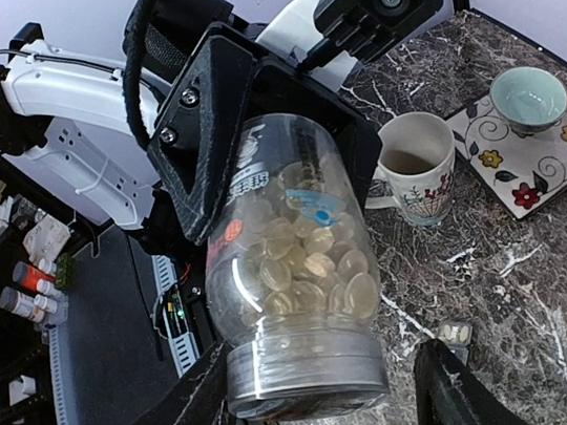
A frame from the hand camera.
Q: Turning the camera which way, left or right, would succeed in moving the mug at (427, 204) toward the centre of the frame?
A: right
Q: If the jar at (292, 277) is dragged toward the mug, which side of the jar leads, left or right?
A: right
